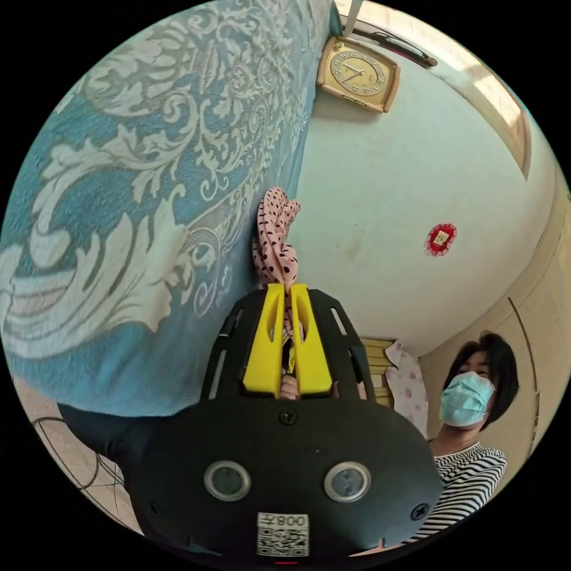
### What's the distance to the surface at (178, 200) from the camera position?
About 0.10 metres

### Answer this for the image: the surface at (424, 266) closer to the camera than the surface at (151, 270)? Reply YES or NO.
NO

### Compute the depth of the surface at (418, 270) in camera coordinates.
About 1.47 metres

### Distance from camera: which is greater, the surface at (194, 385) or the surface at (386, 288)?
The surface at (386, 288)

